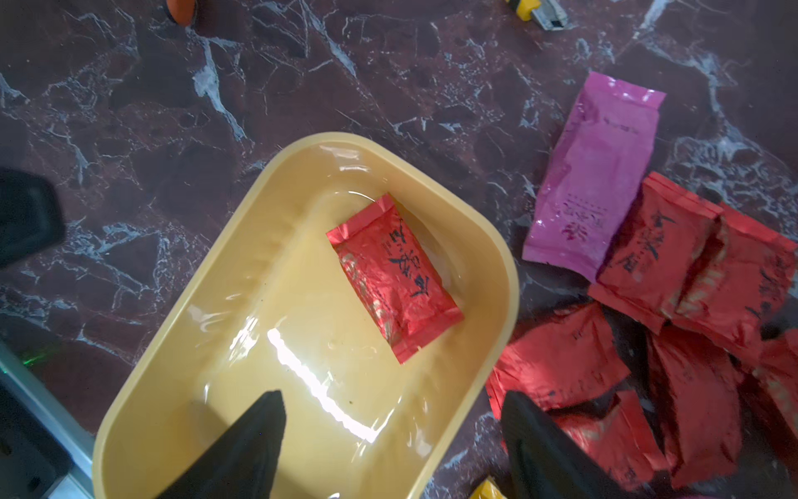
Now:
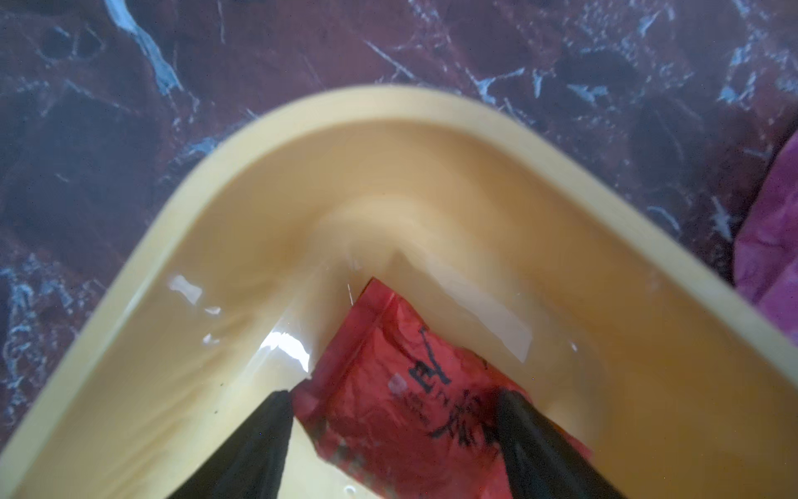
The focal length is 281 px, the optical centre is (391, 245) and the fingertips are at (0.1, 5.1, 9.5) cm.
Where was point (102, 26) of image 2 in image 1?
[209, 111]
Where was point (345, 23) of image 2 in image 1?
[326, 102]
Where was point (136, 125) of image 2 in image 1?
[223, 156]
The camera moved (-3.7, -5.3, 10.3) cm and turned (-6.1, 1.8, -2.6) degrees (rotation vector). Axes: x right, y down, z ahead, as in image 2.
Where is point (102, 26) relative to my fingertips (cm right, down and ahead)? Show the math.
In image 1: (209, 111)
Lens distortion: small
Without the rotation = (209, 111) rotated by (6.1, -1.8, 2.6) degrees = (192, 59)
Disparity in x = 192 - 102 = 90 px
Pixels from centre = 192 - 391 = -199 px
Depth = (focal length × move right - pixels from centre × move ahead) / disparity = (281 × (-3.7) - (-199) × 10.3) / 90 = (-1039.7 - (-2049.7)) / 90 = 1010 / 90 = 11.2 cm
Right of the camera ≈ -11.6 cm
Down from the camera ≈ -8.2 cm
Offset = (right, down, depth) - fingertips = (-11.6, -8.2, 11.2) - (0.1, 5.1, 9.5) = (-11.7, -13.3, 1.7) cm
If I closed now, would that point be between the fingertips? no
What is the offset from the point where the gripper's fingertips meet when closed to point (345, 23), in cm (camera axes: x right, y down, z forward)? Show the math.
In image 1: (326, 102)
Lens distortion: small, but non-square pixels can throw off triangulation
Depth by eye ≈ 11.4 cm
Right of the camera ≈ -1.9 cm
Down from the camera ≈ -8.4 cm
Offset = (right, down, depth) - fingertips = (-1.9, -8.4, 11.4) - (0.1, 5.1, 9.5) = (-2.0, -13.5, 1.9) cm
If I closed now, would that point be between the fingertips? no
